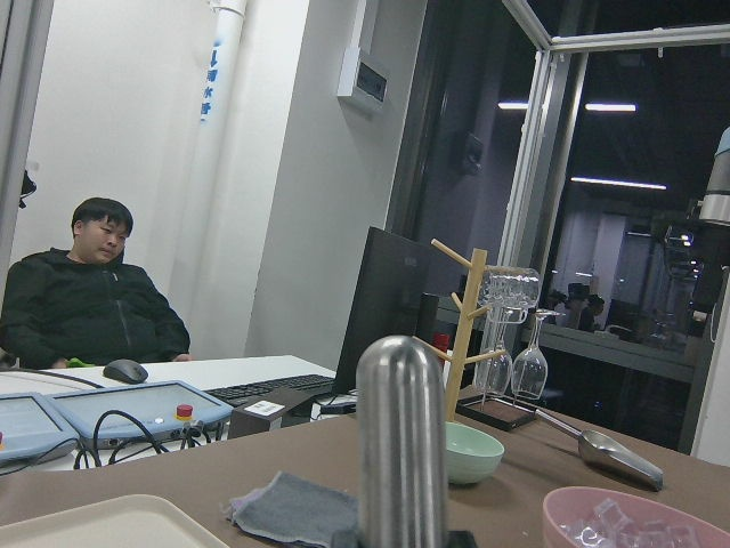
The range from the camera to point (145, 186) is 2.48 metres.
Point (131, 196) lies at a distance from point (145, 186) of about 0.08 metres.
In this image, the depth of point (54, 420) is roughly 0.86 metres.
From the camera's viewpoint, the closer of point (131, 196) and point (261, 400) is point (261, 400).
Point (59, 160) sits 2.16 metres from the camera.
